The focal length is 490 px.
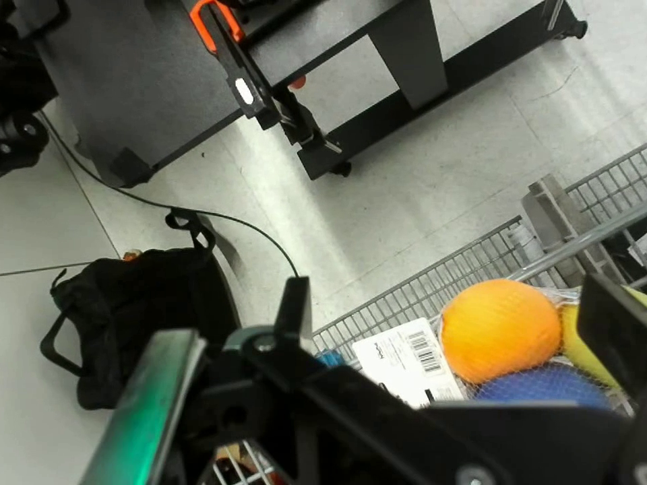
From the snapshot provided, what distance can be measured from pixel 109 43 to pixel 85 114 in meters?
0.063

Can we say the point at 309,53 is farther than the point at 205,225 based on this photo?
No

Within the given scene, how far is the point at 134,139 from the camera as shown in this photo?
422 mm

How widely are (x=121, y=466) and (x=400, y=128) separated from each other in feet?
3.239

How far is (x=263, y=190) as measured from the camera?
3.983 ft

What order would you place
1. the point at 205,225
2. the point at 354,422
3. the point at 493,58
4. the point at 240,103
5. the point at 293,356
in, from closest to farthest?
1. the point at 354,422
2. the point at 293,356
3. the point at 240,103
4. the point at 493,58
5. the point at 205,225

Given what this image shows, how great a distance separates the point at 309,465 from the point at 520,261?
92.3 centimetres

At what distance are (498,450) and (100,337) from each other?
92.4 cm

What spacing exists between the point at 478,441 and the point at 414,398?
314 millimetres

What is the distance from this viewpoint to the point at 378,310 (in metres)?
1.063

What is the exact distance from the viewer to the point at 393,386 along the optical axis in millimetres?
391

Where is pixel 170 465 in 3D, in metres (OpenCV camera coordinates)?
(-0.026, 0.038, 0.087)

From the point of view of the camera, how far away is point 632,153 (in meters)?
0.862

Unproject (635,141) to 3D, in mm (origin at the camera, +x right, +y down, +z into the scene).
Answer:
(635, -207, 964)

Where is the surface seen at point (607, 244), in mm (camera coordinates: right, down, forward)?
(472, 4, 791)

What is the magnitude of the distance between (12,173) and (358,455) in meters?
1.301

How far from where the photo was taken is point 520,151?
3.394 feet

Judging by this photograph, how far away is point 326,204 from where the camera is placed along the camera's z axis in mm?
1168

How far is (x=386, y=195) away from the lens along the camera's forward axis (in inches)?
44.31

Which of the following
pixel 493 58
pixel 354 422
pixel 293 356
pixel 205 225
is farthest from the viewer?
pixel 205 225

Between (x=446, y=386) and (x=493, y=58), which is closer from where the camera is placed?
(x=446, y=386)

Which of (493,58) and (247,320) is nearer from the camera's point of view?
(493,58)

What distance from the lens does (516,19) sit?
939mm
